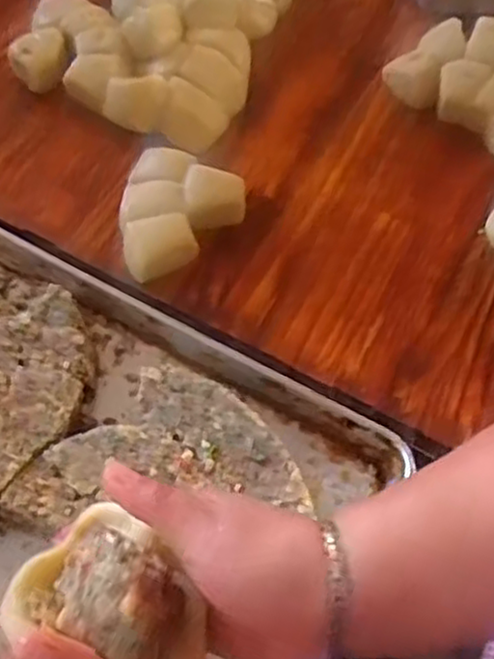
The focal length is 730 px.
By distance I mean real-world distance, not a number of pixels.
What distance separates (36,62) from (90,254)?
0.813 feet

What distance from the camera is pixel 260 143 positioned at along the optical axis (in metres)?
0.79

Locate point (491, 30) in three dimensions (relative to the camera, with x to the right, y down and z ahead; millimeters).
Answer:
(275, -336, 838)

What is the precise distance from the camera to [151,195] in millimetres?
689

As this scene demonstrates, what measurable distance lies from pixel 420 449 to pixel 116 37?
539 millimetres

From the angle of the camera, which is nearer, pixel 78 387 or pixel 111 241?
pixel 78 387

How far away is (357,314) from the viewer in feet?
2.24

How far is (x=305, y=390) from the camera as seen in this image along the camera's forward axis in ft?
2.09

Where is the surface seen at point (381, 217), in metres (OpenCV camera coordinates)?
(0.137, -0.113, 0.749)

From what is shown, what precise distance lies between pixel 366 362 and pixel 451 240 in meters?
0.18

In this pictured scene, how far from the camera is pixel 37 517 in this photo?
1.822ft

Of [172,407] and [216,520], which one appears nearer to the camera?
[216,520]

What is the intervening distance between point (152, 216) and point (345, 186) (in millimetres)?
220

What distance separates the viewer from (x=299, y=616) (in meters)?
0.31

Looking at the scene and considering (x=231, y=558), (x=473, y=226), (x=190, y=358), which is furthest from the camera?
(x=473, y=226)

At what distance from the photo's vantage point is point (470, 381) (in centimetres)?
66.0

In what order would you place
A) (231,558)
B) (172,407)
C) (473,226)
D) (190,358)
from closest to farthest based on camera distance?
(231,558)
(172,407)
(190,358)
(473,226)

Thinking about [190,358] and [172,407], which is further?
[190,358]

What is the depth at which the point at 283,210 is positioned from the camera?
0.75 meters

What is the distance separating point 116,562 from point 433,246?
1.663 feet

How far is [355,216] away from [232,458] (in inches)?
11.77

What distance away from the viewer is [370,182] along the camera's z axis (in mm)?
781

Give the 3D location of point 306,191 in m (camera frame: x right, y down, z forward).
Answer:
(0.062, -0.144, 0.767)
